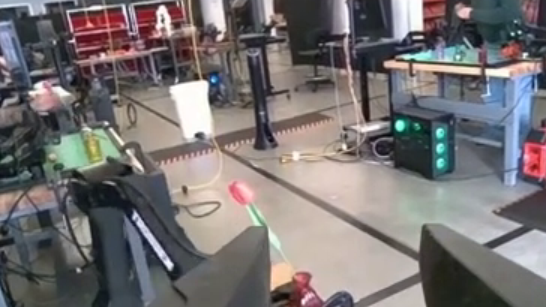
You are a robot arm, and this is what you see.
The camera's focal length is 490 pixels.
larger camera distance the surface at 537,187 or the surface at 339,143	The surface at 339,143.
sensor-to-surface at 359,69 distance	4.42 m.
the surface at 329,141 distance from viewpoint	4.83 m.
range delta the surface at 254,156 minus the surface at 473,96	1.20 m.
